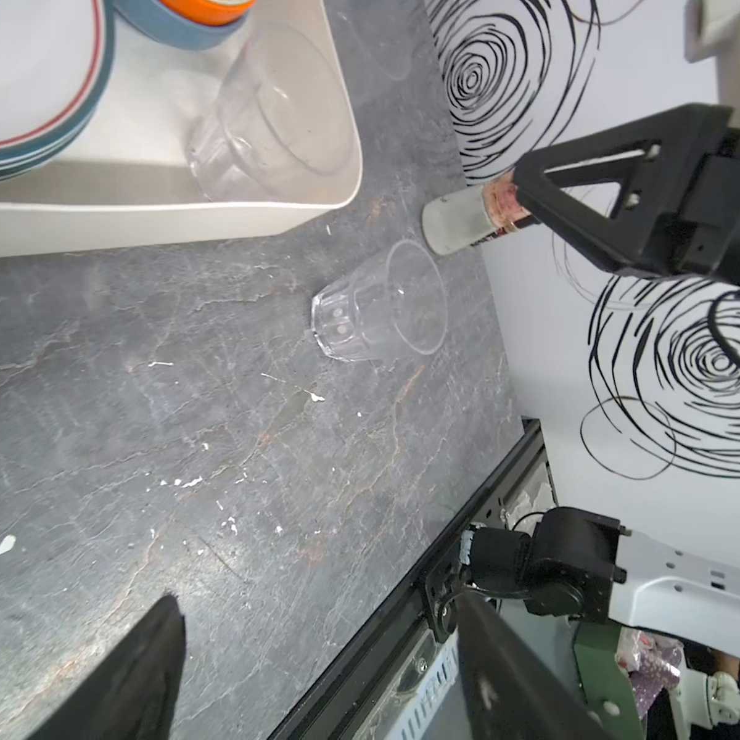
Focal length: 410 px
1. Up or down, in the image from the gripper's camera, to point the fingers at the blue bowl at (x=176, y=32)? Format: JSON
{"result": "up"}
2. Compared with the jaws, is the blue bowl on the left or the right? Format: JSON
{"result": "left"}
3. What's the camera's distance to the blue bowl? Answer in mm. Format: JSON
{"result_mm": 257}
